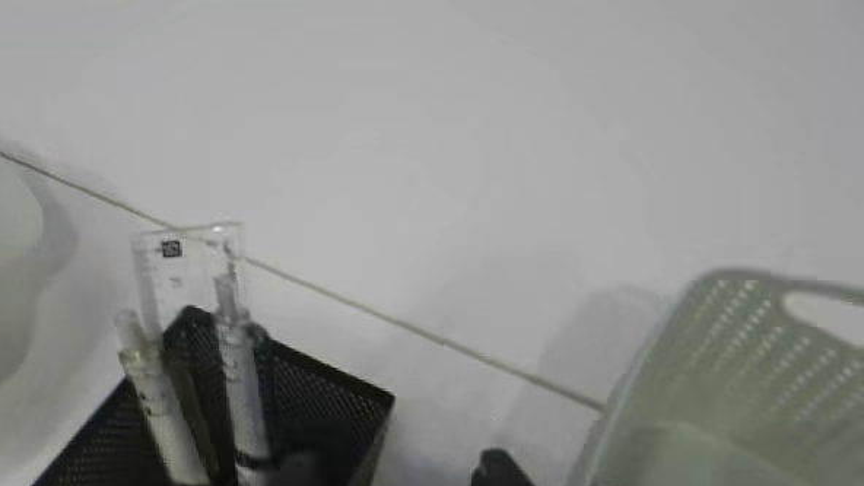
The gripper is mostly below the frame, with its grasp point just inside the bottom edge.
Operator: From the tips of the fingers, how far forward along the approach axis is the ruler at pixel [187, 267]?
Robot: 96 mm
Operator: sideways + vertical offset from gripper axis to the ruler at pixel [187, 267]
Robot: 57 mm left; 2 mm up
